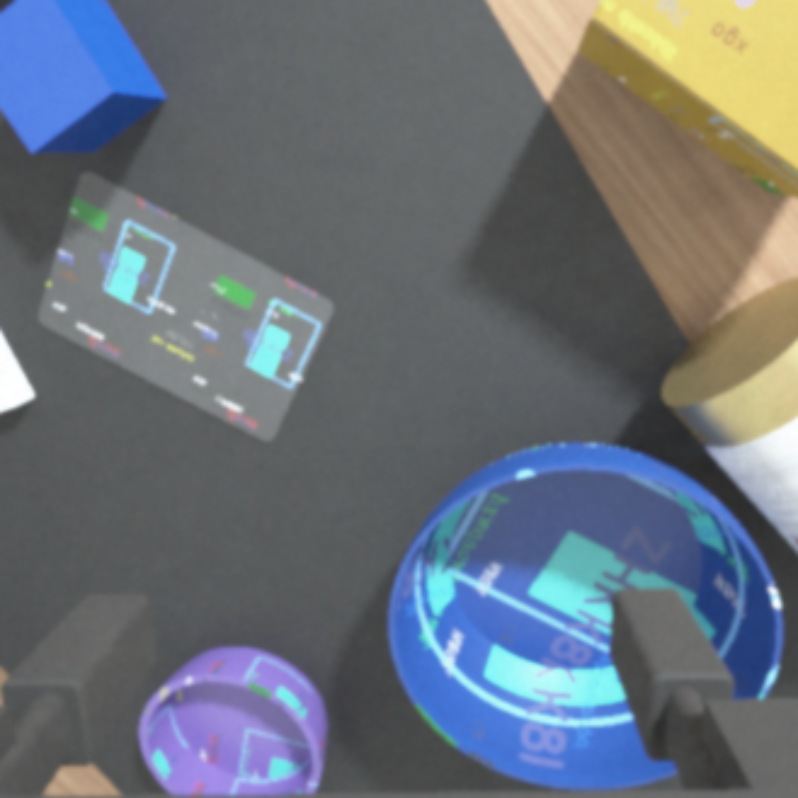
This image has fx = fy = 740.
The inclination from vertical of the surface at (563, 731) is 16°.
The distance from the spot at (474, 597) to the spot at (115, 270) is 6 inches.
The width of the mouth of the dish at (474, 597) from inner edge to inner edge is 4 inches.
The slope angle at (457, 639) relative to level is 61°.
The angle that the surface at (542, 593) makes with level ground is 0°.
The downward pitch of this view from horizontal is 69°.
